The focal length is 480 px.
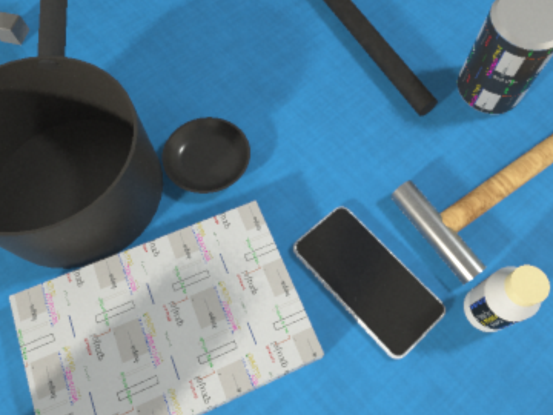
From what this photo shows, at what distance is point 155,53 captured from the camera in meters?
0.568

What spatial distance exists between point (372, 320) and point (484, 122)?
0.260 metres

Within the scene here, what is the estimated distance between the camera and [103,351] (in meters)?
0.409

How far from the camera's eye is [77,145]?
51.7cm

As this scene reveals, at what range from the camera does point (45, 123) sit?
51.9 cm

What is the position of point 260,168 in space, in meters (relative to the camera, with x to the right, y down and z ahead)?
(-0.015, -0.040, 0.503)

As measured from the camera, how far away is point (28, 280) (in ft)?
1.525

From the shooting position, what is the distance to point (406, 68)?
20.39 inches

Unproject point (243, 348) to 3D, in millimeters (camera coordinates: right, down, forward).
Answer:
(-27, 118, 405)

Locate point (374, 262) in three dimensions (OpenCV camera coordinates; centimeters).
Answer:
(9.3, 5.2, 44.9)

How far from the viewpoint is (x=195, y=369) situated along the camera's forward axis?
400 mm

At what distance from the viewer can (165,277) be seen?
1.418 ft

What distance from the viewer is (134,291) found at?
1.406 feet
